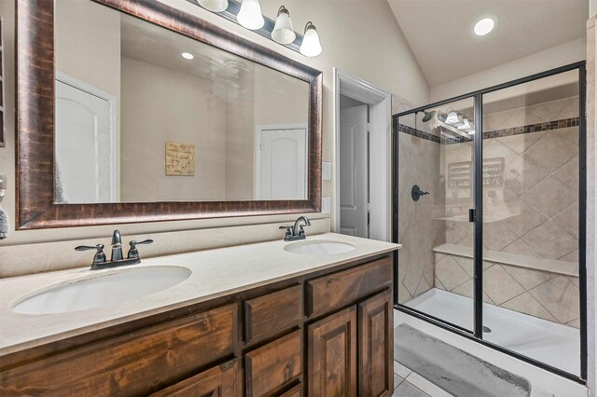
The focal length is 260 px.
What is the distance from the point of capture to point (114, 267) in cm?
92

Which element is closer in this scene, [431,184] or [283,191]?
[283,191]

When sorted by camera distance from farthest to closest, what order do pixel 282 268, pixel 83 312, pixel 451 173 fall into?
pixel 451 173 > pixel 282 268 > pixel 83 312

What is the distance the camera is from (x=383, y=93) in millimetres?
2195

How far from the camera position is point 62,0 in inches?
36.5

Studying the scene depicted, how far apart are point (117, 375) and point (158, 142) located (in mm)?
881

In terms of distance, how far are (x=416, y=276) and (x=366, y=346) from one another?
1.58 metres

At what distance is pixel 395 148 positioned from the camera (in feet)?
7.53

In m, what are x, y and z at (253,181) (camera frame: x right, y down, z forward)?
(-0.26, -0.10, 1.44)

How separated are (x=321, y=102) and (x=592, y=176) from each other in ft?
4.96

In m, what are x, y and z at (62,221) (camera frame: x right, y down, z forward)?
(-0.85, 0.08, 0.92)

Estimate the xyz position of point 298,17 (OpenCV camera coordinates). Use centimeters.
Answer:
(0, -113, 159)

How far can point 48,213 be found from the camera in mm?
897

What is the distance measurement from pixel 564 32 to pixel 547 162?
39.5 inches

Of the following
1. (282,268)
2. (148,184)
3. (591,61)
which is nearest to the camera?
(282,268)

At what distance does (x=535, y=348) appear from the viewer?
1.82 meters

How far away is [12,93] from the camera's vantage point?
0.85 meters

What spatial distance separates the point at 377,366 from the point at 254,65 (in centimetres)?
170

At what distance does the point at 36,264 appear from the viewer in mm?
873

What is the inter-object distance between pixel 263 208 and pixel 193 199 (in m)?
0.39

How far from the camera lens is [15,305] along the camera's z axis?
667 millimetres

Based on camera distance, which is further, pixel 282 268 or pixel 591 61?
pixel 591 61

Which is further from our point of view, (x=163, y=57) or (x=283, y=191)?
(x=283, y=191)
